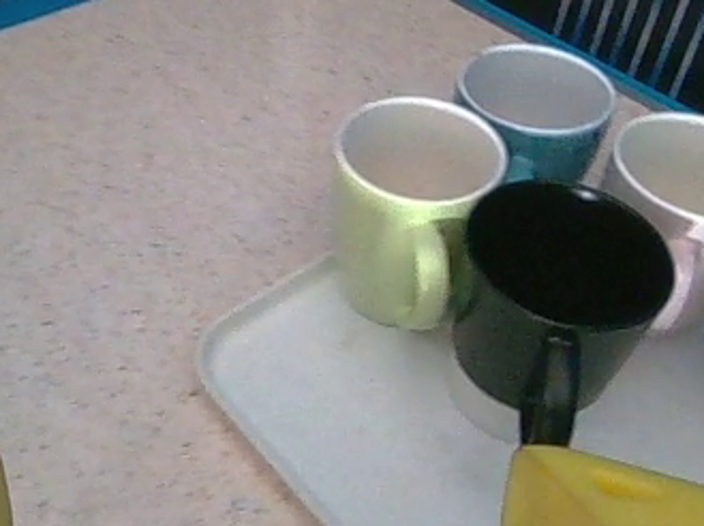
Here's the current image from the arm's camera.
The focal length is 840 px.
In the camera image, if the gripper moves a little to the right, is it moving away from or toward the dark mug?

toward

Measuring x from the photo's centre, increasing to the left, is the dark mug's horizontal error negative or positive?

negative

